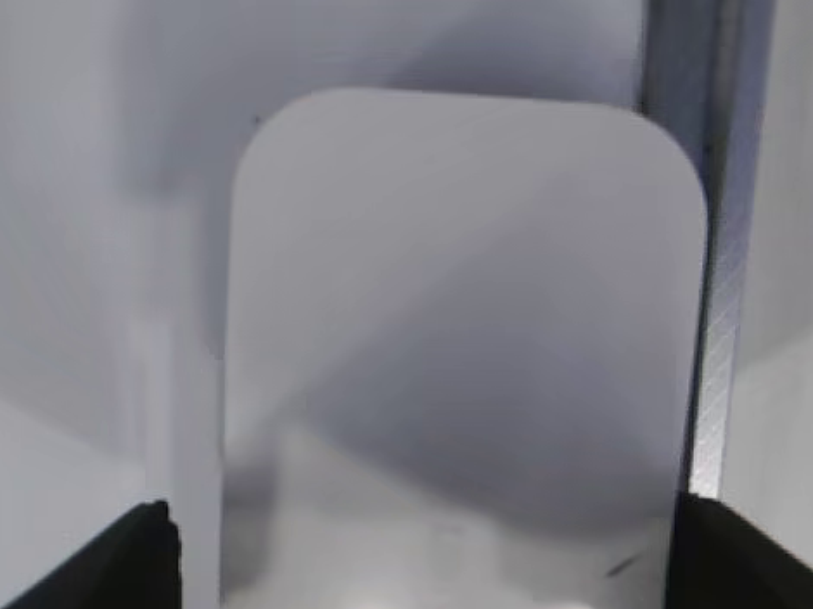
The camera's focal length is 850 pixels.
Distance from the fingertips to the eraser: 2 cm.
